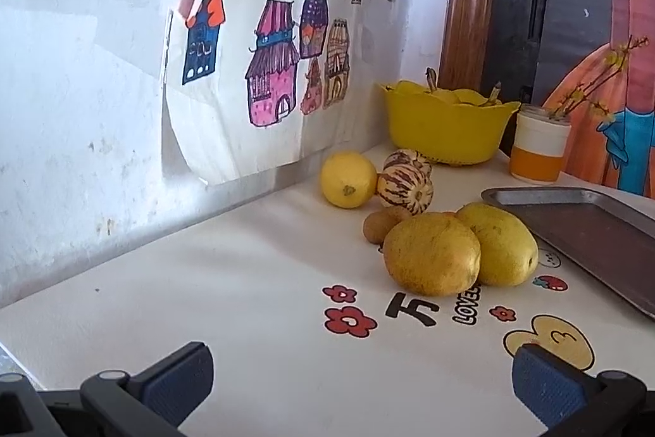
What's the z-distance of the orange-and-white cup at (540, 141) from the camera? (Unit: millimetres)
around 625 mm

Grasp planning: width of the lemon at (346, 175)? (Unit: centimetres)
around 5.3 cm

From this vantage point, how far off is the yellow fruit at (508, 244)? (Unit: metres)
around 0.311 m

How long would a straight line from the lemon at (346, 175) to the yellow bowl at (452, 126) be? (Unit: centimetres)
around 24.8 cm

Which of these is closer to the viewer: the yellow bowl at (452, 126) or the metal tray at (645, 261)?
the metal tray

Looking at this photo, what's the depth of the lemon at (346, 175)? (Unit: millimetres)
around 428 mm

